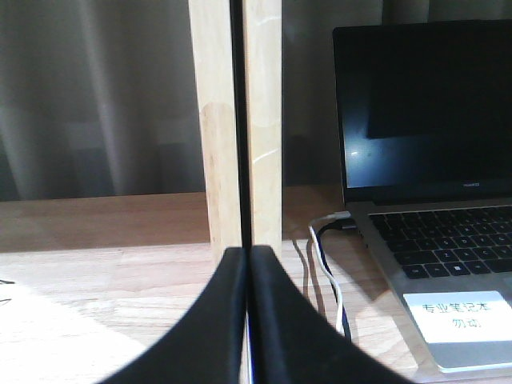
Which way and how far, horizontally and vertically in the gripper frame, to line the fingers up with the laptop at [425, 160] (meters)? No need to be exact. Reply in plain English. Go 0.21 metres right and 0.09 metres down.
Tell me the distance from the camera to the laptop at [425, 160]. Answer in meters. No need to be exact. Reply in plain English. Approximately 0.47 metres.
